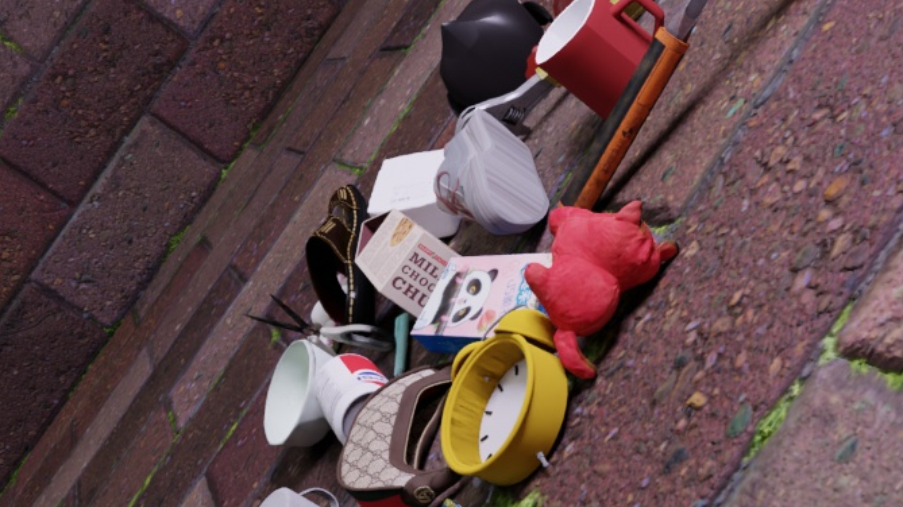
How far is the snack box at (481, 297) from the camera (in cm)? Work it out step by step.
Edge pixels: (412, 328), (552, 260)
Physical span parallel to the image plane ~ 13.5 cm
Apparent span = sqrt((552 - 412)**2 + (328 - 260)**2) = 156 px
Focal length ~ 1240 px
Depth = focal length * physical span / apparent span = 1240 * 13.5 / 156 = 107.3 cm
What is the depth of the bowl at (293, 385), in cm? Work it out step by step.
Edge pixels: (299, 338), (295, 446)
Physical span parallel to the image plane ~ 11.6 cm
Apparent span = sqrt((299 - 295)**2 + (446 - 338)**2) = 108 px
Depth = focal length * physical span / apparent span = 1240 * 11.6 / 108 = 133.2 cm
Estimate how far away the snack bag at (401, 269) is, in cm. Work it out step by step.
Edge pixels: (362, 230), (436, 285)
Physical span parallel to the image plane ~ 9.3 cm
Apparent span = sqrt((436 - 362)**2 + (285 - 230)**2) = 92 px
Depth = focal length * physical span / apparent span = 1240 * 9.3 / 92 = 125.3 cm
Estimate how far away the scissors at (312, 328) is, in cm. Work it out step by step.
Edge pixels: (273, 303), (393, 345)
Physical span parallel to the image plane ~ 13.7 cm
Apparent span = sqrt((393 - 273)**2 + (345 - 303)**2) = 127 px
Depth = focal length * physical span / apparent span = 1240 * 13.7 / 127 = 133.8 cm
